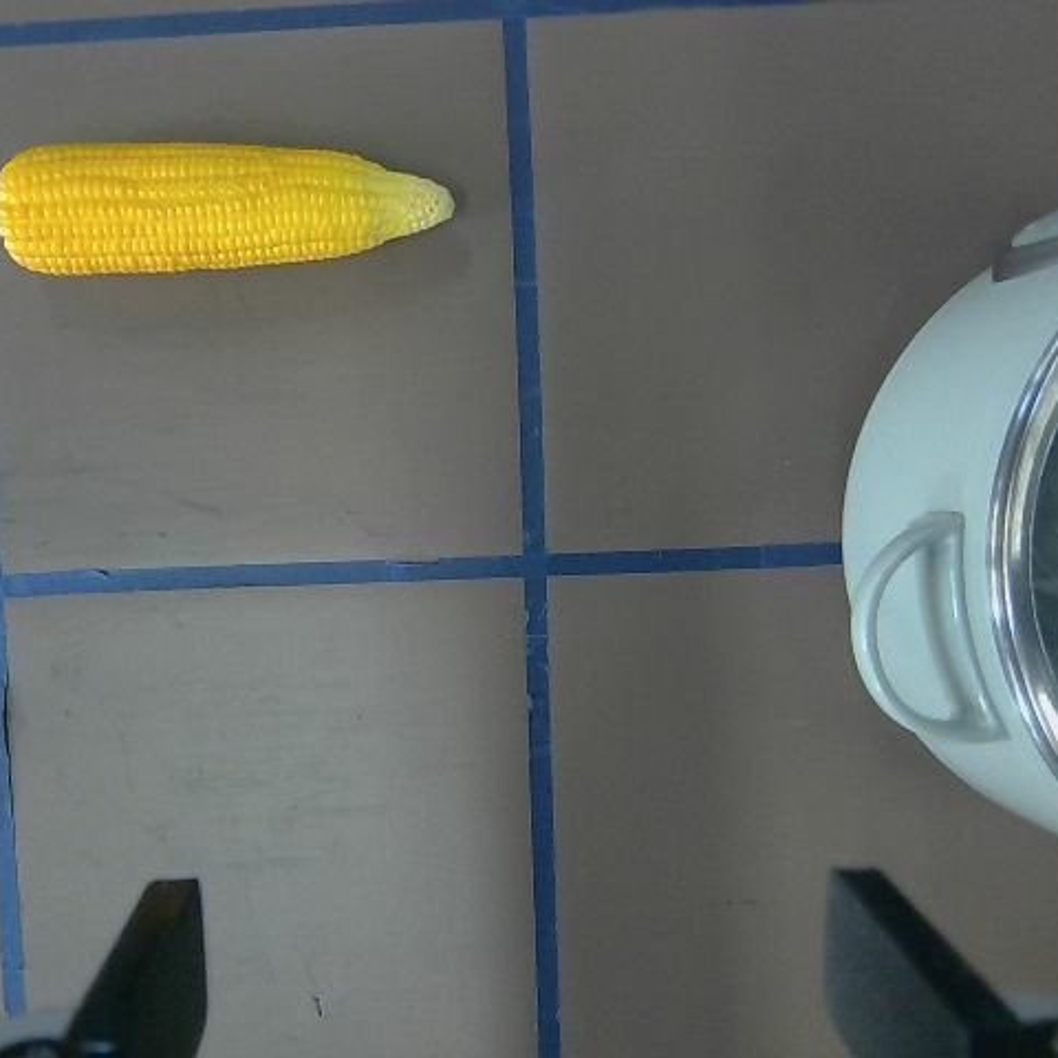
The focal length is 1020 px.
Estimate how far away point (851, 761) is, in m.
0.442
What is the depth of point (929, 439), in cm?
35.6
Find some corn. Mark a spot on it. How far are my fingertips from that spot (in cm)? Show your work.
Where the fingertips would meet: pixel (505, 898), depth: about 16.0 cm
Corn: pixel (212, 208), depth: about 39.8 cm
Forward = object depth - fingertip depth = 39.8 - 16.0 = 23.8 cm
Right of the fingertips: about -9.7 cm
Down from the fingertips: about -18.3 cm
Straight-line distance = sqrt(forward^2 + right^2 + down^2) = sqrt(23.8^2 + (-9.7)^2 + (-18.3)^2) = 31.6 cm
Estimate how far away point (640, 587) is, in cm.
44.2
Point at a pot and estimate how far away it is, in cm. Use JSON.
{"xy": [920, 530], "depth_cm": 32.8}
